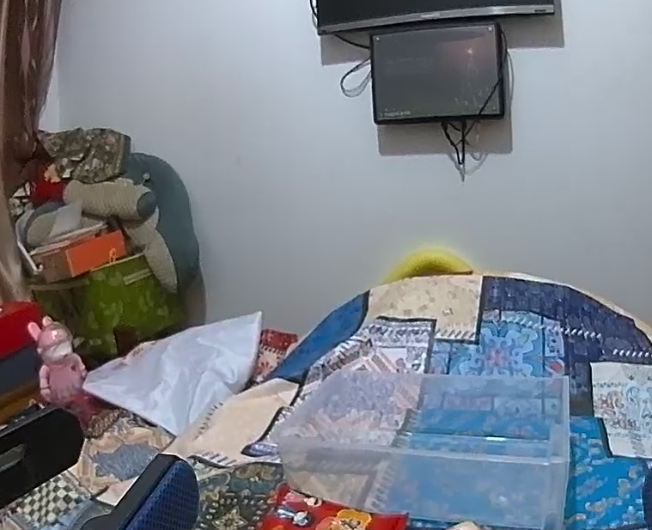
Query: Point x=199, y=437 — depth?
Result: 63 centimeters
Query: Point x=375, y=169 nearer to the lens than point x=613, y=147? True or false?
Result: false
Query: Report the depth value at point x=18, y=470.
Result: 12 centimeters
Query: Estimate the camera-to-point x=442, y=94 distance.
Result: 145 centimeters
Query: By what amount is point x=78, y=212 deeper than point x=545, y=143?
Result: 35 centimeters
